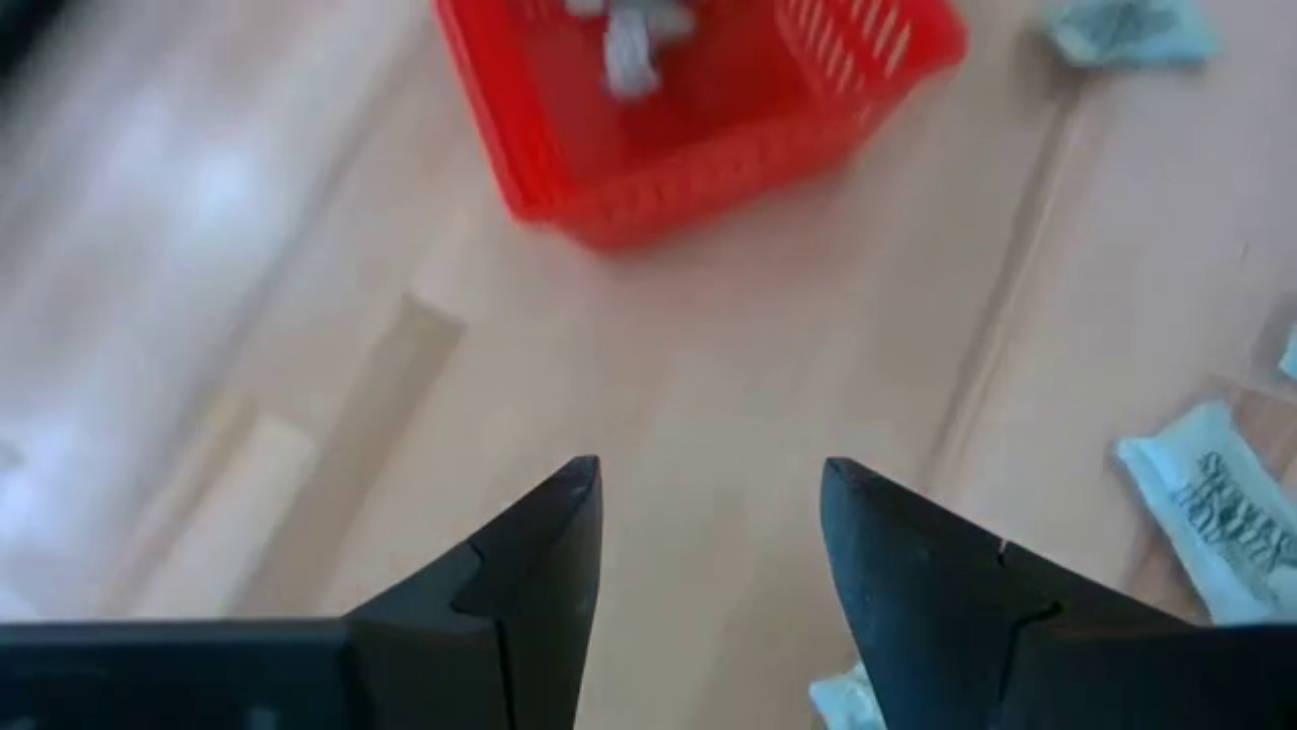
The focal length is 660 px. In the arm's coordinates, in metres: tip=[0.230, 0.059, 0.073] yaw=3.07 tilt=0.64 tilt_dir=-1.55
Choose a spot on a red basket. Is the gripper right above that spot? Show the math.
Red basket: pixel (795, 69)
Going straight down, the gripper lands at: (710, 518)
Error right in the image ~ 0.030 m
Error up in the image ~ 0.140 m
Image right, in the arm's axes = (cos(yaw), sin(yaw)) = (cos(3.07), sin(3.07)) = (-0.997, 0.072)
Image up, in the arm's axes = (-sin(yaw), cos(yaw)) = (-0.072, -0.997)
Move = error right * image right + error up * image up = 0.030 * (-0.997, 0.072) + 0.140 * (-0.072, -0.997) = (-0.040, -0.137) m
Goal = tip + move = (0.230, 0.059) + (-0.040, -0.137) = (0.190, -0.078) m
Length of the move = sqrt((-0.040)**2 + (-0.137)**2) = 0.143 m
Lined up (within 0.02 m)? 0.143 >= 0.02, so no
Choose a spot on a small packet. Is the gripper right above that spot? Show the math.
Small packet: pixel (1223, 509)
Going straight down, the gripper lands at: (710, 518)
Error right in the image ~ 0.132 m
Error up in the image ~ 0.000 m
Image right, in the arm's axes = (cos(yaw), sin(yaw)) = (cos(3.07), sin(3.07)) = (-0.997, 0.072)
Image up, in the arm's axes = (-sin(yaw), cos(yaw)) = (-0.072, -0.997)
Move = error right * image right + error up * image up = 0.132 * (-0.997, 0.072) + 0.000 * (-0.072, -0.997) = (-0.132, 0.010) m
Goal = tip + move = (0.230, 0.059) + (-0.132, 0.010) = (0.098, 0.069) m
Length of the move = sqrt((-0.132)**2 + 0.010**2) = 0.132 m
Lined up (within 0.02 m)? 0.132 >= 0.02, so no
